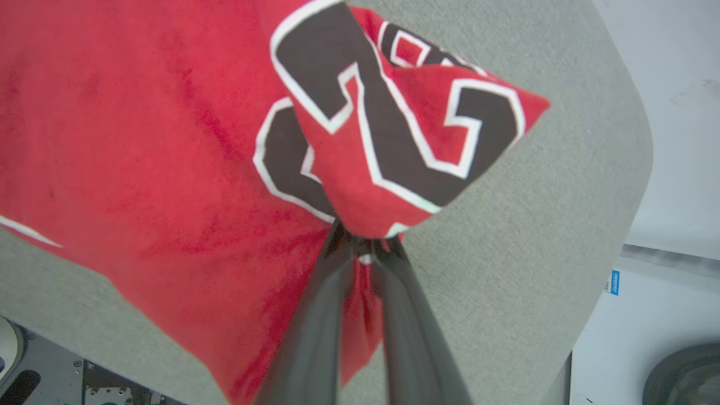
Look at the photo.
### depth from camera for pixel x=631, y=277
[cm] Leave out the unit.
69.8

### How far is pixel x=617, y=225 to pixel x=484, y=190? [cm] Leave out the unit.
21.5

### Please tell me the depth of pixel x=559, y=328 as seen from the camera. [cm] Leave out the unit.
27.0

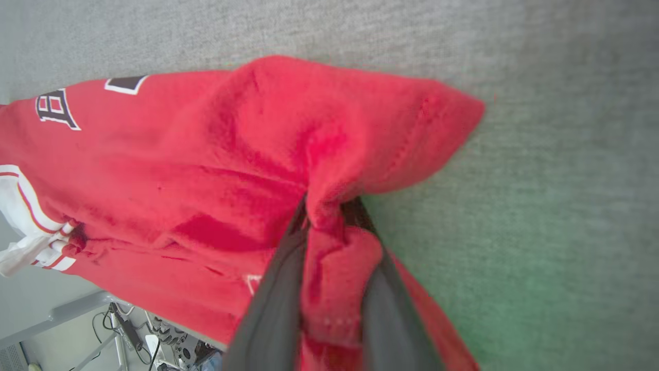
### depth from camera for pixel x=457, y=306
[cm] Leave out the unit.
8.4

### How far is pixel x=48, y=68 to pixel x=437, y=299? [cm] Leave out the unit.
29.0

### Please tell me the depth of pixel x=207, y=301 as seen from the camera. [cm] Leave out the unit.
13.7

